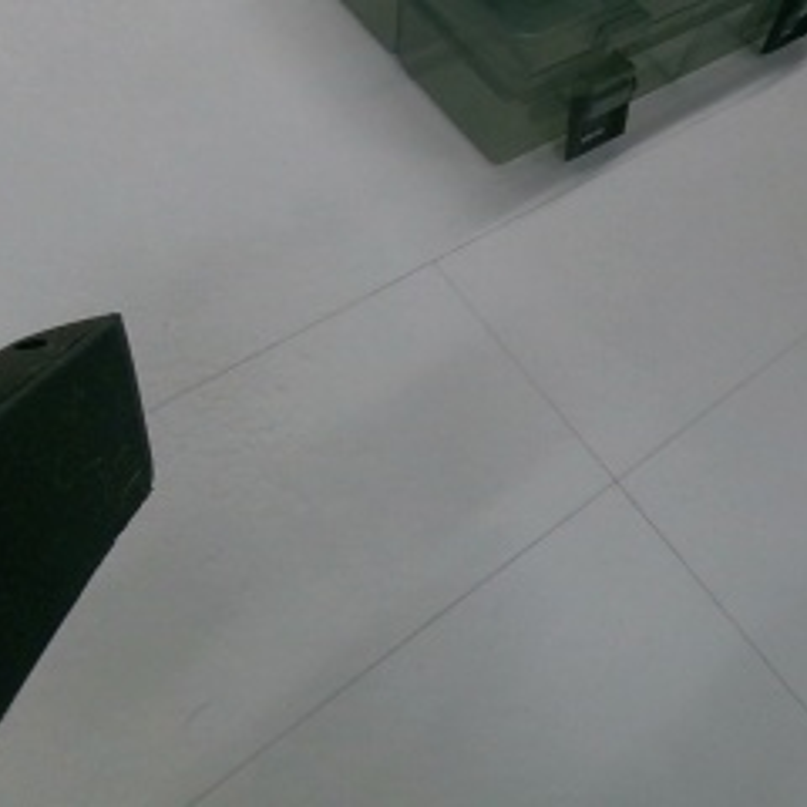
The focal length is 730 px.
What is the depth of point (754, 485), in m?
0.22
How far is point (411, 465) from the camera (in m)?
0.21
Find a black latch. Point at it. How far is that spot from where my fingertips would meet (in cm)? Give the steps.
Where the fingertips would meet: at (489, 372), depth ≈ 10.8 cm
Black latch: at (606, 85), depth ≈ 24.5 cm
Forward = object depth - fingertip depth = 24.5 - 10.8 = 13.7 cm
Right of the fingertips ≈ 4.6 cm
Down from the fingertips ≈ -10.3 cm
Distance = √(forward² + right² + down²) = √(13.7² + 4.6² + (-10.3)²) = 17.7 cm
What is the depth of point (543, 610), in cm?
19.7
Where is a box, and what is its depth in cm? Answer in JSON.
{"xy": [532, 68], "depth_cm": 22.6}
